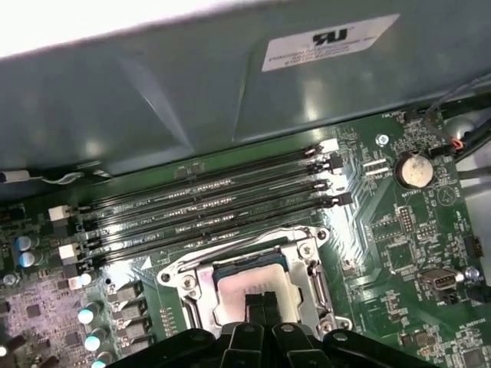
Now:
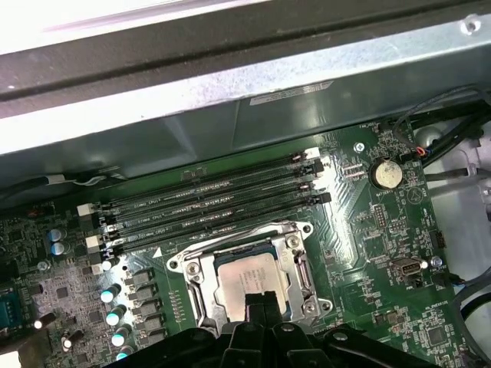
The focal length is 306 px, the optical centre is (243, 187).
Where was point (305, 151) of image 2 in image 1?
[321, 144]
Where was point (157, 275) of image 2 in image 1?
[146, 290]
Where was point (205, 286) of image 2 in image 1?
[202, 303]
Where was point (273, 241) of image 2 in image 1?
[283, 249]
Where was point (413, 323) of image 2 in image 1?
[445, 345]
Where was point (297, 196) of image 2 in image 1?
[310, 197]
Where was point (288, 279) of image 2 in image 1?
[301, 294]
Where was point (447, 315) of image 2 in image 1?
[485, 335]
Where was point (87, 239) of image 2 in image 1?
[61, 248]
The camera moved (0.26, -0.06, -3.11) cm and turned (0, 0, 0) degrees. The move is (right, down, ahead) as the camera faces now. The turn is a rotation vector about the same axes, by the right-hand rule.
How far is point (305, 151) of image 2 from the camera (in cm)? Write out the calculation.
Same point in image 1: (321, 144)
Lens distortion: small
With the camera's turn undone = (321, 144) rotated by (0, 0, 0) degrees = (321, 144)
Disparity in x = 321 − 305 = 16 px
Pixels from centre = 321 − 243 = 78 px
Depth = (focal length × move right − pixels from centre × move ahead) / disparity = (306 × 0.26 − 78 × (-3.11)) / 16 = (79.56 − (-242.58)) / 16 = 322.14 / 16 = 20.1 cm
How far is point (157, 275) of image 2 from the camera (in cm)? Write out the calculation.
Same point in image 1: (146, 290)
Lens distortion: small
With the camera's turn undone = (146, 290) rotated by (0, 0, 0) degrees = (146, 290)
Disparity in y = 290 − 275 = 15 px
Pixels from centre = 290 − 187 = 103 px
Depth = (focal length × move down − pixels from centre × move ahead) / disparity = (306 × (-0.06) − 103 × (-3.11)) / 15 = (-18.36 − (-320.33)) / 15 = 301.97 / 15 = 20.1 cm
